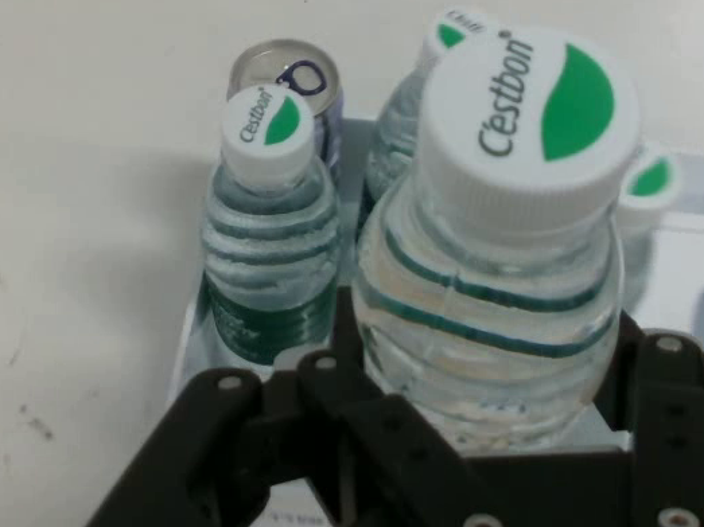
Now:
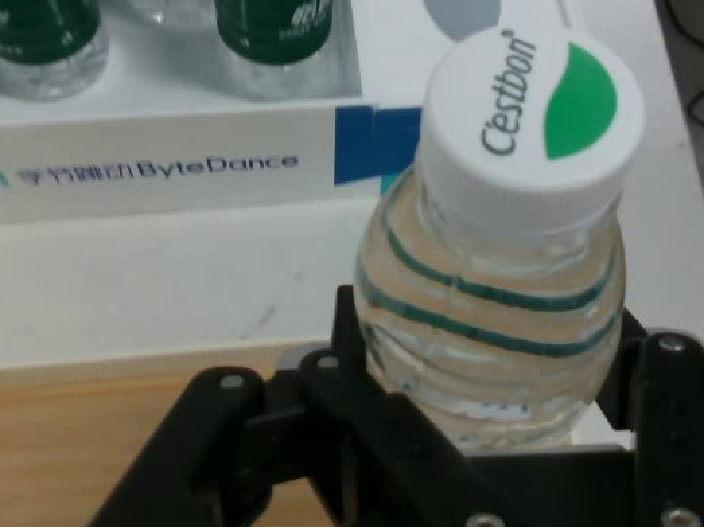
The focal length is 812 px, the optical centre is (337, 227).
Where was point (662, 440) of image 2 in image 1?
on the gripper
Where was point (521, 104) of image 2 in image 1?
moved
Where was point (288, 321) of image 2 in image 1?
out of view
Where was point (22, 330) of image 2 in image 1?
out of view
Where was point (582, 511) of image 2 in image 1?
on the gripper
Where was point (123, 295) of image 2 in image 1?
out of view
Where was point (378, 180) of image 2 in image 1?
out of view
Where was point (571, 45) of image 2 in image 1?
moved
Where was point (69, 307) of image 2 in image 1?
out of view
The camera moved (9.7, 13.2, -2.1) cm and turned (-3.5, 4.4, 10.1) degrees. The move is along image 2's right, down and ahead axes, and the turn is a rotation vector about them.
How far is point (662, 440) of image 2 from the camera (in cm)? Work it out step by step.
In image 1: it moves with the camera, so can't triangulate
Depth by eye ≈ 11.2 cm
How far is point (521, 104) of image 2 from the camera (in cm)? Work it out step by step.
In image 1: it moved, so can't triangulate
Depth by eye ≈ 13.0 cm
